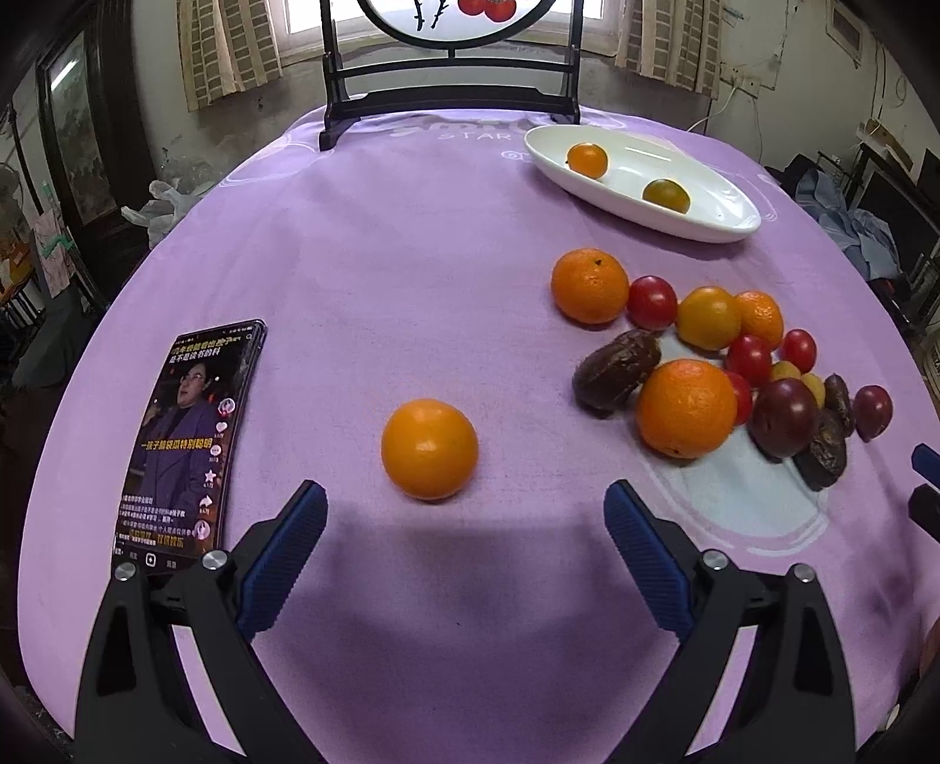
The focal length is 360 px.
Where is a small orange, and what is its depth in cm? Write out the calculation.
Location: (429, 448)
Endpoints: (413, 498), (444, 402)
Size in the image = √((444 - 413)² + (498 - 402)²) = 101 px
Physical size ≈ 3.6 cm
Depth = focal length · physical size / size in the image = 360 · 3.6 / 101 = 12.8 cm
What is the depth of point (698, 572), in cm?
6.2
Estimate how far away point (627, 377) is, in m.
0.132
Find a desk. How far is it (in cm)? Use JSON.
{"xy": [412, 264], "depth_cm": 21.5}
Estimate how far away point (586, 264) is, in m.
0.171
